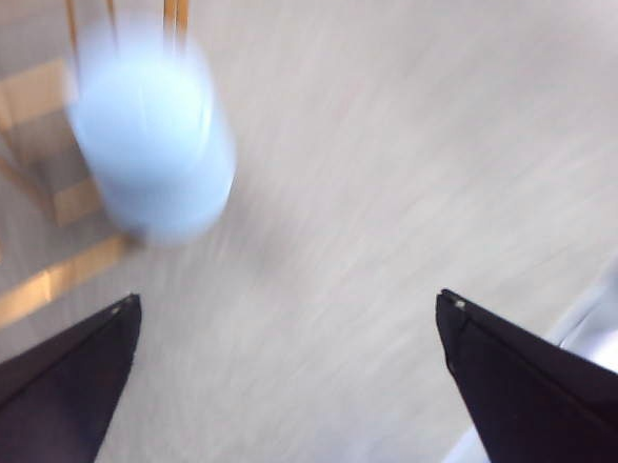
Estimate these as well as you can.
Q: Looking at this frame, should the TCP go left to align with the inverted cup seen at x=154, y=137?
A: Yes.
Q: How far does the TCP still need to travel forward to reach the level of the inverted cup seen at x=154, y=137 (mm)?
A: 75
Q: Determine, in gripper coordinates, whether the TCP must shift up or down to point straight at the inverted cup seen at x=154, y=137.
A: up
